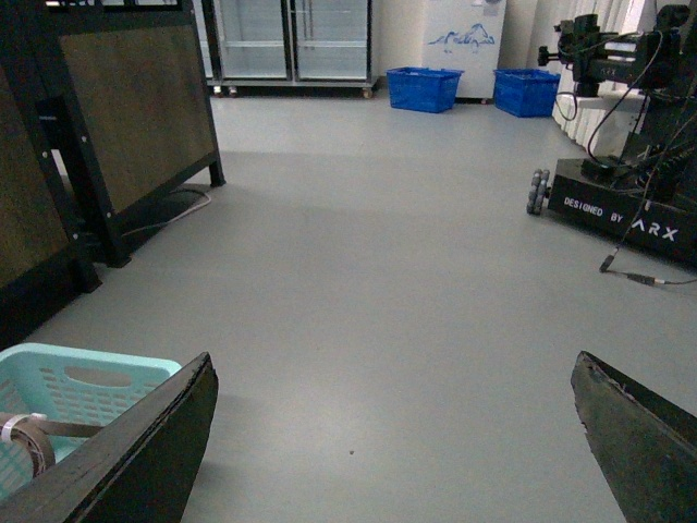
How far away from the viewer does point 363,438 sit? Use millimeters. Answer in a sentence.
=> The distance from the camera to point 363,438 is 715 mm.
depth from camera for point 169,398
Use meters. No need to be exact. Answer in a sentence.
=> The estimated depth of point 169,398 from the camera is 0.08 m.
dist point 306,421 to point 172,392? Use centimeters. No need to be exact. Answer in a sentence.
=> The direct distance between point 306,421 and point 172,392 works out to 71 cm.
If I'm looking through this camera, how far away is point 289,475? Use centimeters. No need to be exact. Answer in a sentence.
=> The z-distance from the camera to point 289,475 is 66 cm.
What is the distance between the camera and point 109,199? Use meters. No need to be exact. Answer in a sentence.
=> From where the picture was taken, point 109,199 is about 1.10 m away.
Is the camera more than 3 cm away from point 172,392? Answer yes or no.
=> yes
